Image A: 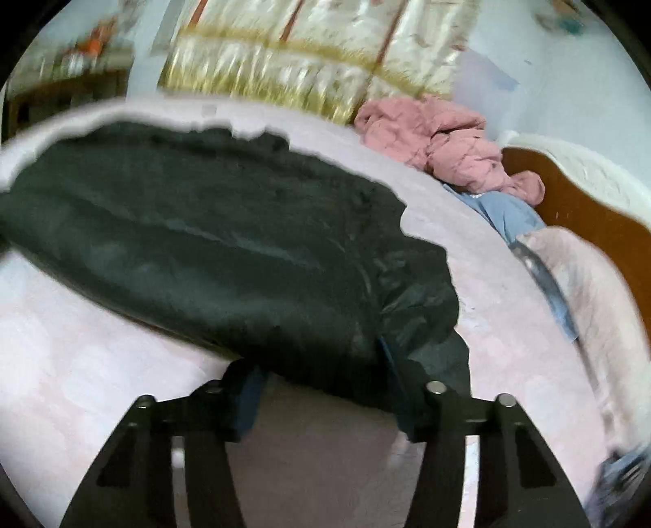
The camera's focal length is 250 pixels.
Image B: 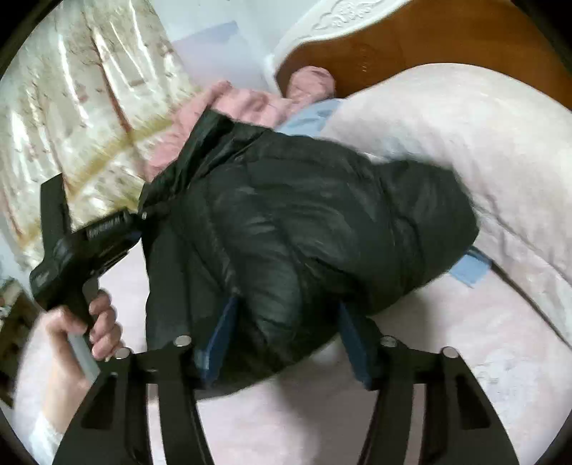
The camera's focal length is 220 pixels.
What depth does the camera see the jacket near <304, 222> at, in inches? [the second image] 4.6 in
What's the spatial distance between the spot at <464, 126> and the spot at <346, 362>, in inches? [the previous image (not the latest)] 43.2 in
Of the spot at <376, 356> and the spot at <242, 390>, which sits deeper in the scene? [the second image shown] the spot at <242, 390>
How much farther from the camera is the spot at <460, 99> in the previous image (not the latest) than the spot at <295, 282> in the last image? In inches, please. 35.2 in
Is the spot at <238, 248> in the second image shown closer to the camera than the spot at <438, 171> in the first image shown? yes
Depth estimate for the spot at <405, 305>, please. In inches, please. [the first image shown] 6.5 in
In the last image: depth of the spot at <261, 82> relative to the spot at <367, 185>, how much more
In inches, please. 36.3 in
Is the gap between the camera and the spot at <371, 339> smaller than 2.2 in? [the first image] no
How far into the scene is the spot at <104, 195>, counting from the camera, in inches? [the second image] 35.3 in
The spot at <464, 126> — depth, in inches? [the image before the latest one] 31.0 in
